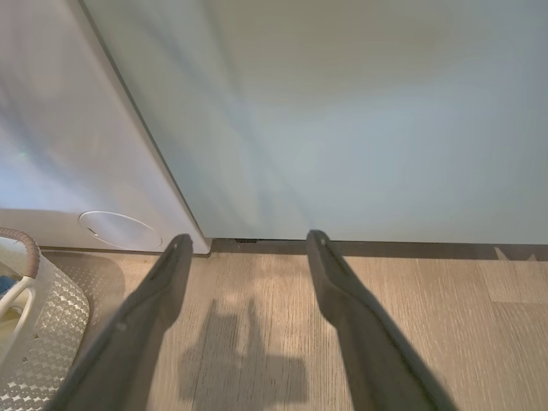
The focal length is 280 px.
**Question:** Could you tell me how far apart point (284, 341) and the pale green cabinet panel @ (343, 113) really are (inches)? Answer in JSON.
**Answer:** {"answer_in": 11.6}

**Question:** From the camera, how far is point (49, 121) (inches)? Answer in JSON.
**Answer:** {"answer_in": 8.2}

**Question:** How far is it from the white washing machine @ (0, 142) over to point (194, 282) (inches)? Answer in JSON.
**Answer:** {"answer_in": 11.3}

